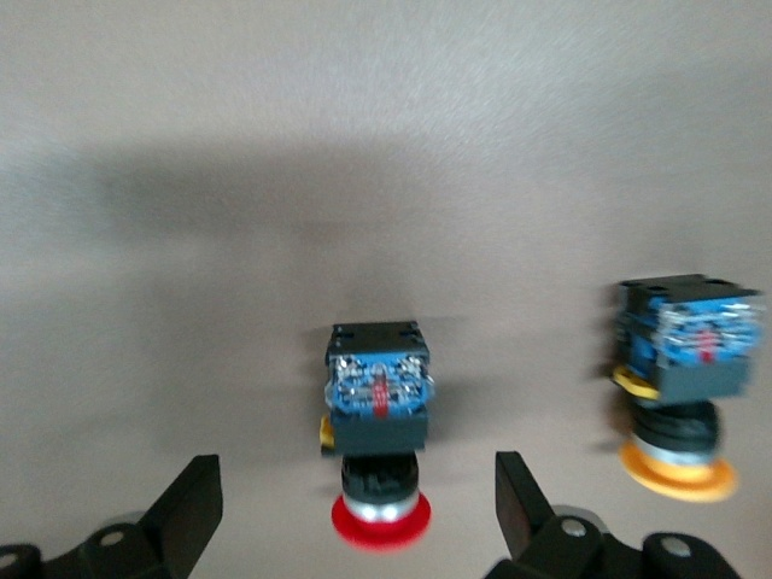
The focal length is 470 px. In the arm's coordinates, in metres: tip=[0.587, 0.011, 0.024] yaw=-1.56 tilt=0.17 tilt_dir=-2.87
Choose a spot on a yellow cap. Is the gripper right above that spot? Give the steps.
Yellow cap: pixel (680, 478)
Where the gripper would land: (357, 460)
Gap right in the image ≈ 0.119 m
Gap up in the image ≈ -0.013 m
Image right, in the arm's axes = (cos(yaw), sin(yaw)) = (cos(-1.56), sin(-1.56)) = (0.011, -1.000)
Image up, in the arm's axes = (-sin(yaw), cos(yaw)) = (1.000, 0.011)
Move = gap right · image right + gap up · image up = 0.119 · (0.011, -1.000) + (-0.013) · (1.000, 0.011) = (-0.012, -0.119) m
New position = tip + move = (0.587, 0.011) + (-0.012, -0.119) = (0.575, -0.108) m
Distance to move = √((-0.012)² + (-0.119)²) = 0.120 m
Lined up (within 0.02 m)? 0.120 ≥ 0.02, so no
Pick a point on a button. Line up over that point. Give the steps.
Button: pixel (380, 416)
Where the gripper would land: (357, 460)
Gap right in the image ≈ 0.008 m
Gap up in the image ≈ 0.019 m
Image right, in the arm's axes = (cos(yaw), sin(yaw)) = (cos(-1.56), sin(-1.56)) = (0.011, -1.000)
Image up, in the arm's axes = (-sin(yaw), cos(yaw)) = (1.000, 0.011)
Move = gap right · image right + gap up · image up = 0.008 · (0.011, -1.000) + 0.019 · (1.000, 0.011) = (0.019, -0.008) m
New position = tip + move = (0.587, 0.011) + (0.019, -0.008) = (0.606, 0.003) m
Distance to move = √(0.019² + (-0.008)²) = 0.021 m
Already lined up (within 0.02 m)? 0.021 ≥ 0.02, so no
